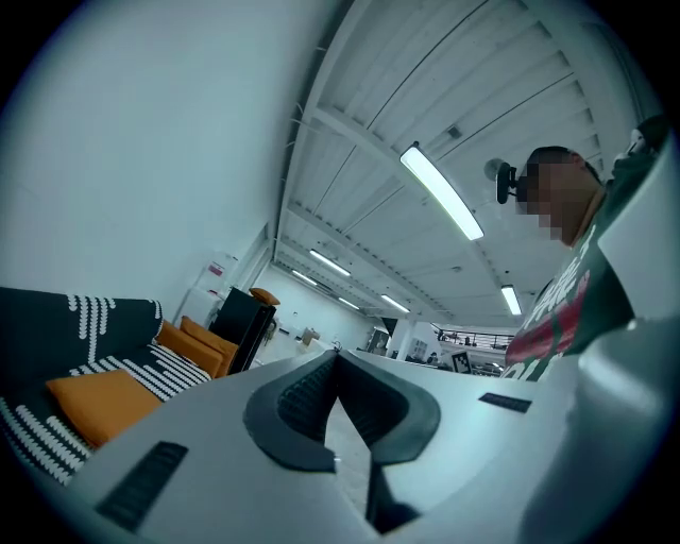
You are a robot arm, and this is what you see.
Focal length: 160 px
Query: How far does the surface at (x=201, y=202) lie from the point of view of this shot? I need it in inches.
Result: The depth is 34.9 in.
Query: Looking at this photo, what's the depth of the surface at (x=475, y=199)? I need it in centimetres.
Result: Around 131.3 cm.
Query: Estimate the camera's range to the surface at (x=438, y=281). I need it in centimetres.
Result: It's 303.2 cm away.
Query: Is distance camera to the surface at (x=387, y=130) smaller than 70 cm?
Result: no
